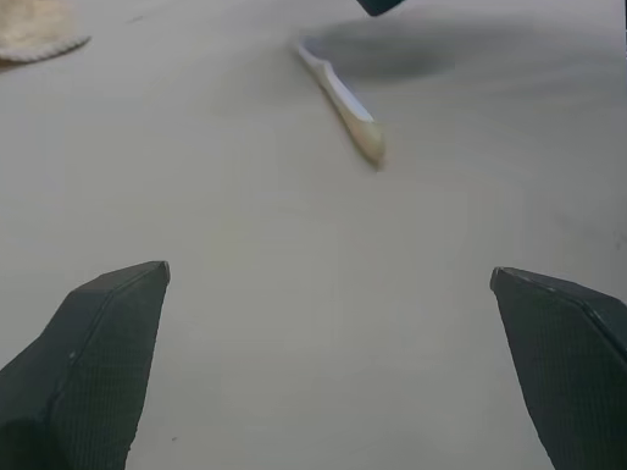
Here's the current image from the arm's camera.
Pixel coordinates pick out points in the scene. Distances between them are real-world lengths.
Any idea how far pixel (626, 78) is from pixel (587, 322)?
31.4 cm
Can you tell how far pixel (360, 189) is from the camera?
22.6 cm
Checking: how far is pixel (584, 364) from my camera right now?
7.2 cm
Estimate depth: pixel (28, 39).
34.8 cm
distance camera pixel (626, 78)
31.7 cm
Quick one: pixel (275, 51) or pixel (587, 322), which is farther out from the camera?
pixel (275, 51)
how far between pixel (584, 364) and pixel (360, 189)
16.0 cm
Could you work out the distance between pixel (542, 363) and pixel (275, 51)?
30.5 cm
